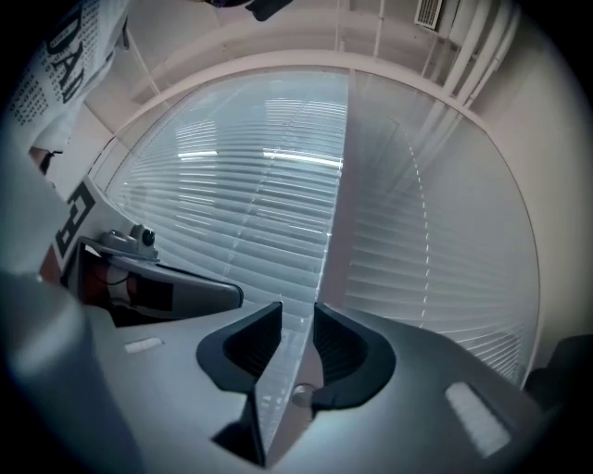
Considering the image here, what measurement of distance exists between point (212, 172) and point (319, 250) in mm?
298

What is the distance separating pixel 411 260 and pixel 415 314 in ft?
0.302

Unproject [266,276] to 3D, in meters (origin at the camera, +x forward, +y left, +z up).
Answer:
(0.210, 0.049, -0.064)

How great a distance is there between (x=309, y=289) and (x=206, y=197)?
0.275 metres

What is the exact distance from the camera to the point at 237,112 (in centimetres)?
38.3

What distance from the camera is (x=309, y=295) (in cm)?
19.5

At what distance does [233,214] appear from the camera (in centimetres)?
24.9

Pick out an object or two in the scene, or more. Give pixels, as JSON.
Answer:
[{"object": "clear tilt wand", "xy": [326, 232]}]

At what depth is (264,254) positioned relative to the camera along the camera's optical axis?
0.222m

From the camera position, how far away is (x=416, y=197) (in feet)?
0.780

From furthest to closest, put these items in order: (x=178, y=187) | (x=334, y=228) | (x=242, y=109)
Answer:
1. (x=242, y=109)
2. (x=178, y=187)
3. (x=334, y=228)

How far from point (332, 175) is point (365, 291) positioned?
0.221 m

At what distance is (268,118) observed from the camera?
0.345m

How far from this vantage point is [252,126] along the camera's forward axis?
0.336m

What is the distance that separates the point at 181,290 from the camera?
0.078 meters

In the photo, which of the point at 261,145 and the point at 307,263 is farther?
the point at 261,145

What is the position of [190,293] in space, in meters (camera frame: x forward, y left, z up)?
(0.082, 0.077, -0.043)

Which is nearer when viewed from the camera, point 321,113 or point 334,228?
point 334,228
